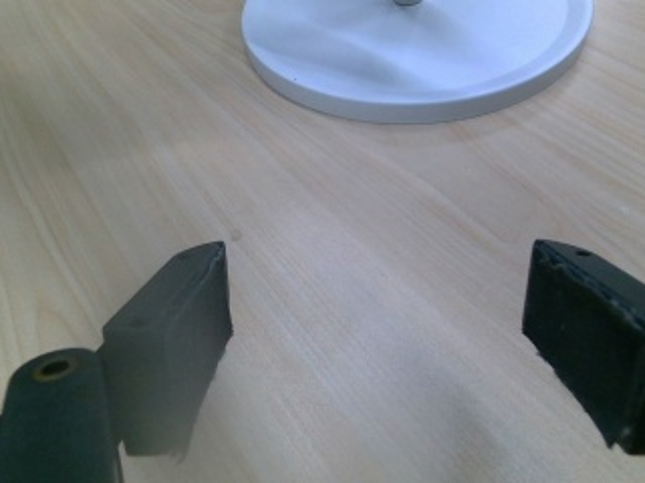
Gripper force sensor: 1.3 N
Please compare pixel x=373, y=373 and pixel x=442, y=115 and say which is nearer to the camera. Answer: Pixel x=373, y=373.
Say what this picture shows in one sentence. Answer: Two dark gripper fingers reach over a light wood-grain surface, with a pale round disc-shaped object at the top of the view.
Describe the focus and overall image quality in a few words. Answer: Slightly soft and grainy
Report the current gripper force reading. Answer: The gripper force sensor reads 1.3 N.
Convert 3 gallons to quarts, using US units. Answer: 12 quarts
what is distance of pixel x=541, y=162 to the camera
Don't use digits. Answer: Nineteen centimetres.
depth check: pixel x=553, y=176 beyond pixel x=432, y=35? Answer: Nope.
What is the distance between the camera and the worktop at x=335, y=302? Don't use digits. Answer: Seventeen centimetres.
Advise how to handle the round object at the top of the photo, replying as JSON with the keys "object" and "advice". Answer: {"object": "pale round disc-shaped base", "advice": "Approach slowly and grip it gently by the rim, checking first what is attached at its centre."}
